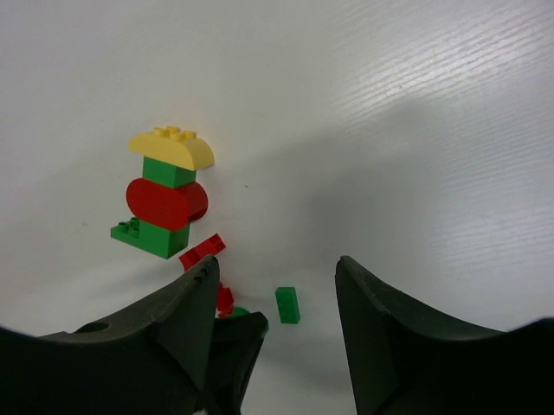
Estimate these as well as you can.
the green brick at (158, 172) distance from fingertips:
167 millimeters.
